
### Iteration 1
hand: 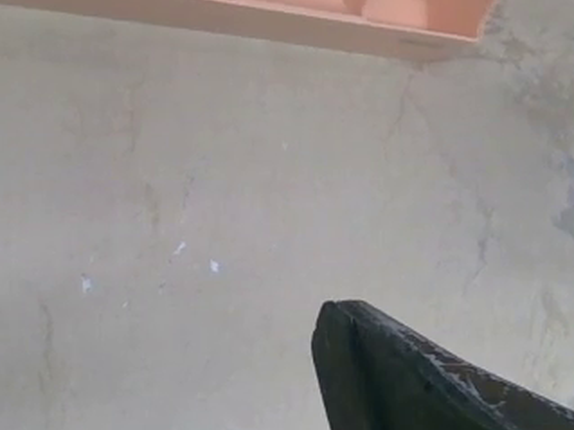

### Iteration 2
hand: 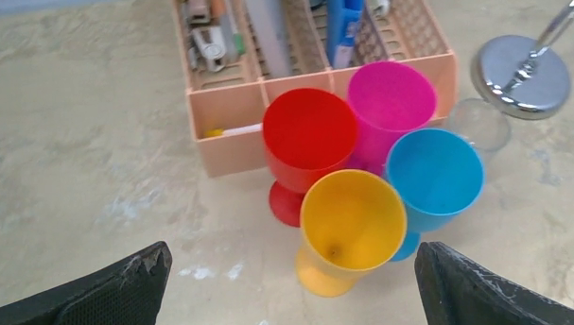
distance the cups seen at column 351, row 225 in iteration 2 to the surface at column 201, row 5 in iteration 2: 40 cm
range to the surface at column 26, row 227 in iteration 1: 35 cm
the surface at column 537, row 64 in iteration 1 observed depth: 56 cm
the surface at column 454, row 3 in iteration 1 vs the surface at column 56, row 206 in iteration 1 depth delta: 12 cm
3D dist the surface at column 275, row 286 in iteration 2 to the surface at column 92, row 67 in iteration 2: 39 cm
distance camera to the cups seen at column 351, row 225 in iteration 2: 39 cm
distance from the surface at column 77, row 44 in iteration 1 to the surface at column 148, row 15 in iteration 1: 4 cm
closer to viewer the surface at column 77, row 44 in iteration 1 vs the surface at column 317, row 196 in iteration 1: the surface at column 77, row 44 in iteration 1
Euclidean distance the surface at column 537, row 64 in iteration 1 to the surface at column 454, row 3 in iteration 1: 10 cm
